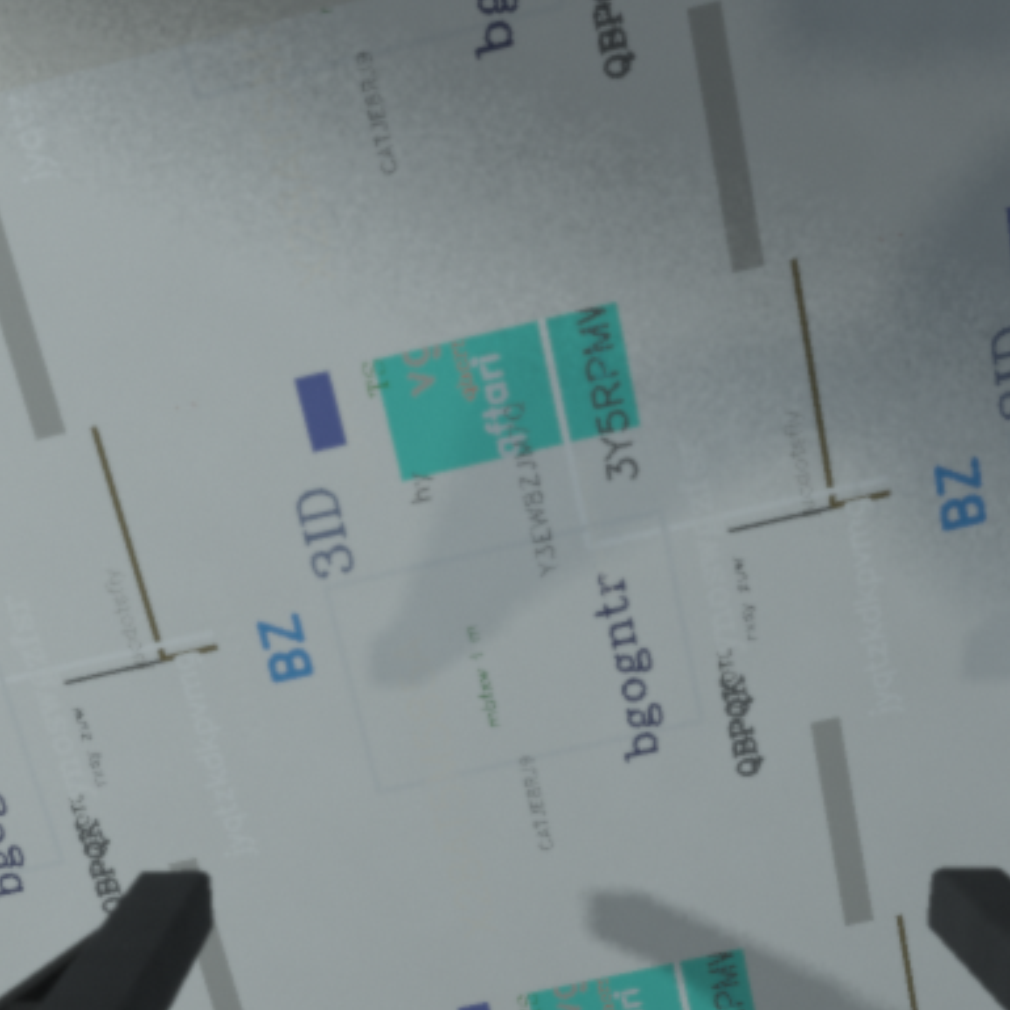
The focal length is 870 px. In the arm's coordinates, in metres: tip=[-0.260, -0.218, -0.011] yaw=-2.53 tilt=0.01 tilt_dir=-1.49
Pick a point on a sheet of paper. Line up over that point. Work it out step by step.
Sheet of paper: at (497, 578)
Going straight down, the gripper lands at: (537, 754)
Offset right in the picture: about -0.007 m
Offset up in the picture: about 0.029 m
Picture right, in the arm's axes = (cos(yaw), sin(yaw)) = (cos(-2.53), sin(-2.53)) = (-0.819, -0.574)
Picture up, in the arm's axes = (-sin(yaw), cos(yaw)) = (0.574, -0.819)
Move = offset right * picture right + offset up * picture up = -0.007 * (-0.819, -0.574) + 0.029 * (0.574, -0.819) = (0.022, -0.020) m
New position = tip + move = (-0.260, -0.218) + (0.022, -0.020) = (-0.238, -0.238) m
Length of the move = sqrt(0.022^2 + (-0.020)^2) = 0.030 m
Lined up already (within 0.02 m)? 0.030 >= 0.02, so no
